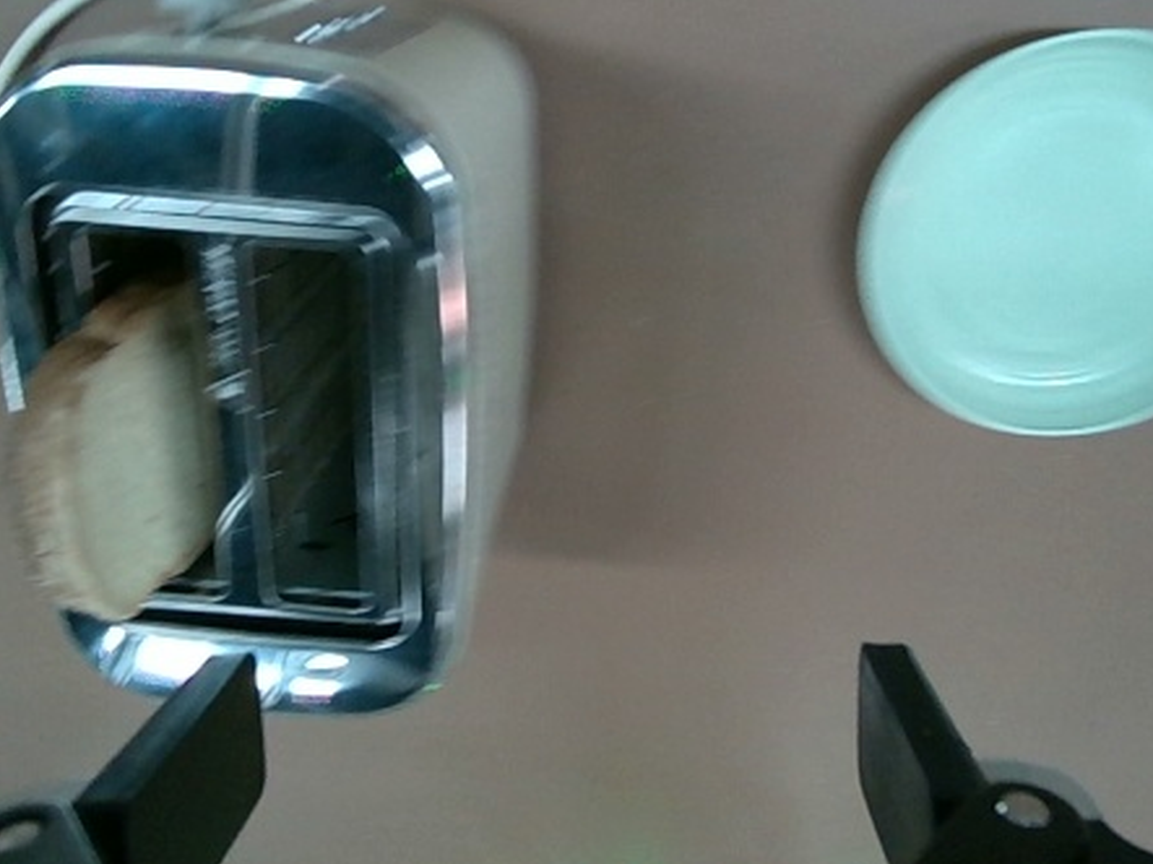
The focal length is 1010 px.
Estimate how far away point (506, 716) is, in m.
0.613
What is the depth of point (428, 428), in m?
0.335
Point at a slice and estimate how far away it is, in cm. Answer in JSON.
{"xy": [118, 446], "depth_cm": 31.4}
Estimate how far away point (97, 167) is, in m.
0.303
